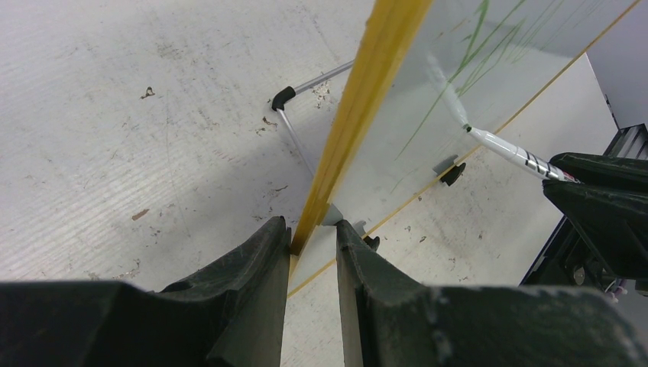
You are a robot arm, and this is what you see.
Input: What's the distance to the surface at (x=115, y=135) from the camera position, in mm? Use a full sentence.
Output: Relative to the camera, the surface at (x=115, y=135) sits at a depth of 238 mm.
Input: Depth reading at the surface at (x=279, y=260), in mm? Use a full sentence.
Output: The distance between the camera and the surface at (x=279, y=260) comes out to 112 mm.
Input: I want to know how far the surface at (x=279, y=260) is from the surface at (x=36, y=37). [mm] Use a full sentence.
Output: The distance separating the surface at (x=279, y=260) and the surface at (x=36, y=37) is roughly 245 mm.
